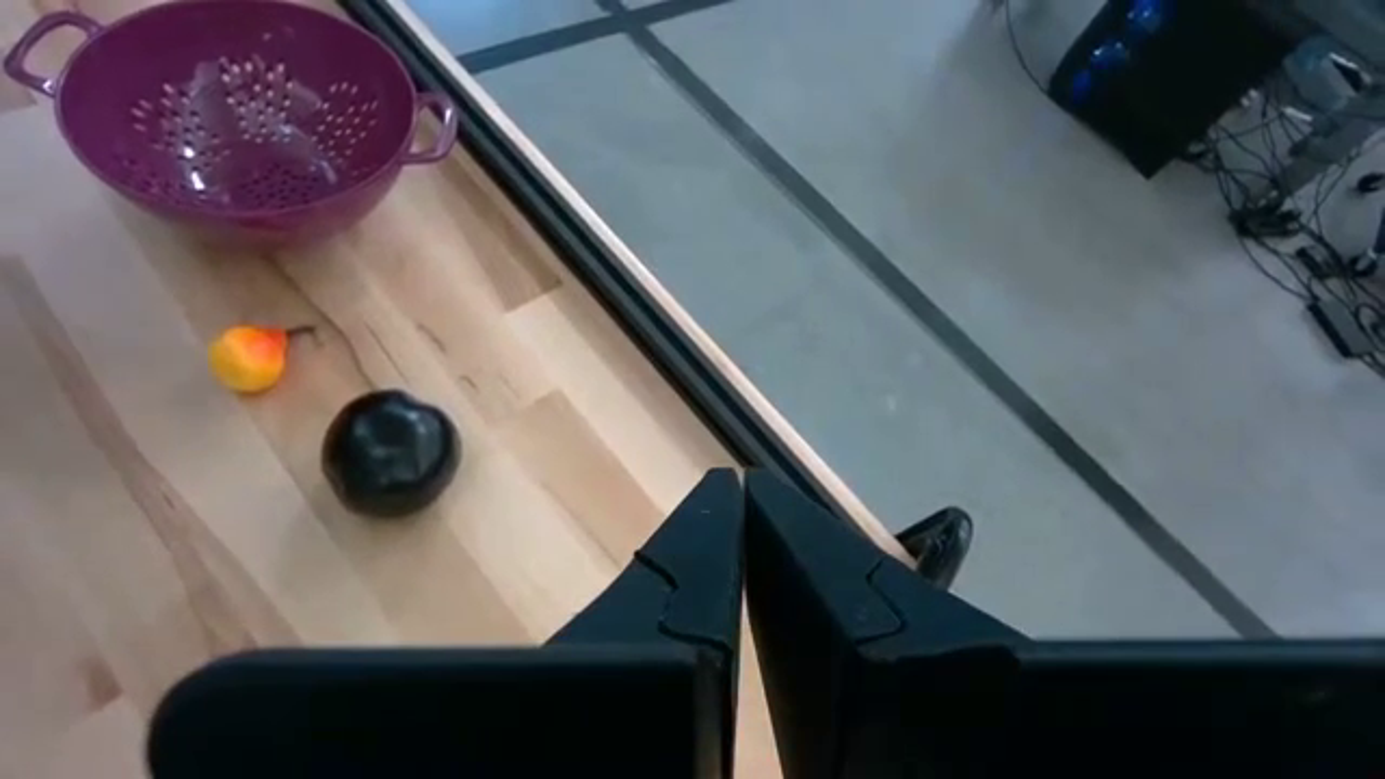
I'm curious how wide the dark plum is. I need it in m. Tell me briefly.

0.06 m or so.

what is distance of the dark plum to the camera
I need it in m. Answer in a sentence.

The depth is 0.30 m.

